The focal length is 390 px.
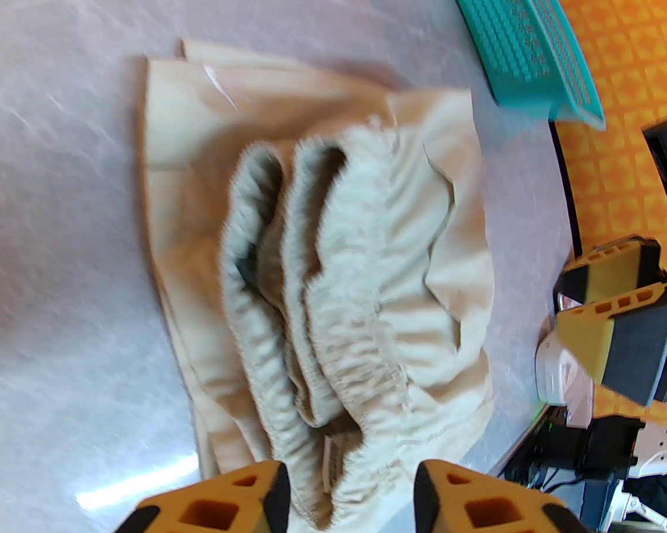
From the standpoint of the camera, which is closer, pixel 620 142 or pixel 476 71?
pixel 476 71

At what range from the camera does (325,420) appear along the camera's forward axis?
0.170 m

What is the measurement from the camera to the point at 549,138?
52.4 cm

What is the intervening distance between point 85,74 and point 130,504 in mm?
222

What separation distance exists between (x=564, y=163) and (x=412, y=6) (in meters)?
0.426

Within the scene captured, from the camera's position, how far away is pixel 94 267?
0.507 ft

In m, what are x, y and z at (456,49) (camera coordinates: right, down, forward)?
(0.137, -0.245, 0.369)

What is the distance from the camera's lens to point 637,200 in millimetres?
502

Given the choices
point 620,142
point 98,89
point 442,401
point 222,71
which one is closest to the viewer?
point 98,89

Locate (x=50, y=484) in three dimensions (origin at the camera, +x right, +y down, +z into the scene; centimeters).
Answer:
(-13.9, 10.5, 12.3)

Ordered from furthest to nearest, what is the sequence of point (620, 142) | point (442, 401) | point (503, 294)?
point (620, 142), point (503, 294), point (442, 401)

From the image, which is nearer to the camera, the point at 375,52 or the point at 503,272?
the point at 375,52

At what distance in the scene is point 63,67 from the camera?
139 millimetres

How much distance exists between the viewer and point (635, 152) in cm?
48.4

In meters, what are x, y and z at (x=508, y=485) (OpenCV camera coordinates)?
(0.037, 0.047, 0.066)

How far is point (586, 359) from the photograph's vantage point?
0.155 metres

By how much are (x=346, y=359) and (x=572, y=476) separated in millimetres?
424

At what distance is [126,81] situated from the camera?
0.538ft

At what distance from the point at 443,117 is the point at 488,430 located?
303 mm

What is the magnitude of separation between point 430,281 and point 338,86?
0.138m

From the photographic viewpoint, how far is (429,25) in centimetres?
34.2

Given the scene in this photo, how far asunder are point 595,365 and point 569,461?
330mm

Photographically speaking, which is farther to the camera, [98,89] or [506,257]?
[506,257]
